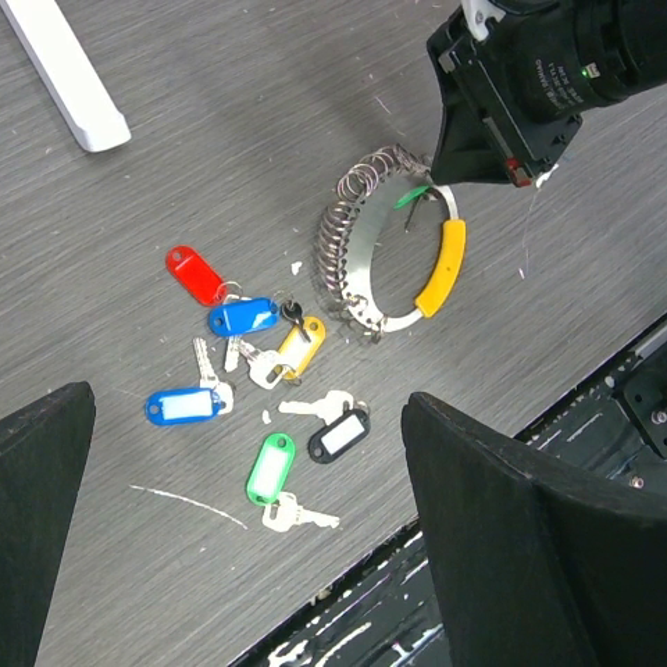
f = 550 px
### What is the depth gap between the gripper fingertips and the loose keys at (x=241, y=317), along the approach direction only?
About 6.2 in

